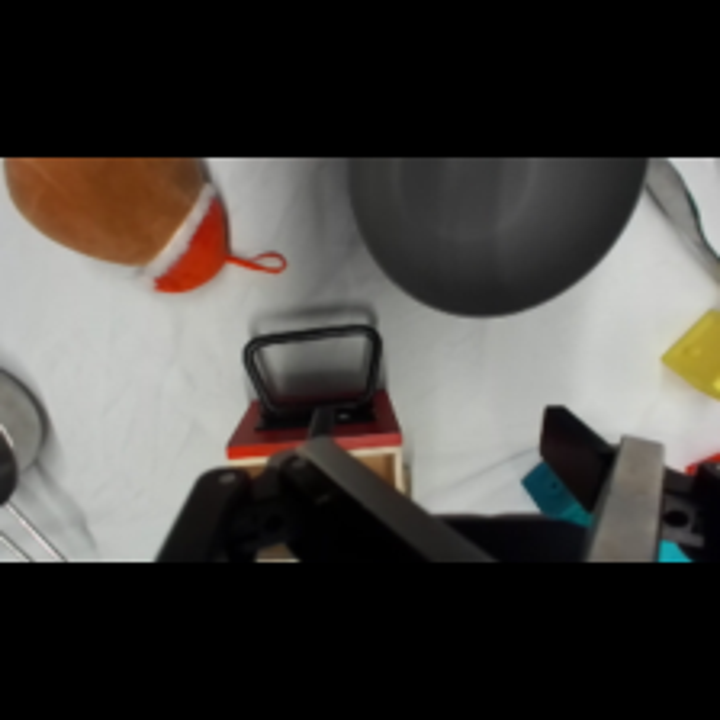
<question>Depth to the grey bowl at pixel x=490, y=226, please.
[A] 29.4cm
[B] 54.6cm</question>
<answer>A</answer>
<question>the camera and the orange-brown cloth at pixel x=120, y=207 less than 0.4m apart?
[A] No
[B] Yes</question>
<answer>B</answer>
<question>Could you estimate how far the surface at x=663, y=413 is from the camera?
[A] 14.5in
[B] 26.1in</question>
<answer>A</answer>
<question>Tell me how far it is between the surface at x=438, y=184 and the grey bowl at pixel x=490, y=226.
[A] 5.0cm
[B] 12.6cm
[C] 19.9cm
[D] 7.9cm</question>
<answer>A</answer>
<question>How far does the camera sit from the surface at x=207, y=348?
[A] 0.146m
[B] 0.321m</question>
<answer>B</answer>
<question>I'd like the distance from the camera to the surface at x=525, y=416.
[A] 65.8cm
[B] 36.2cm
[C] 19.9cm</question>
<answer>B</answer>
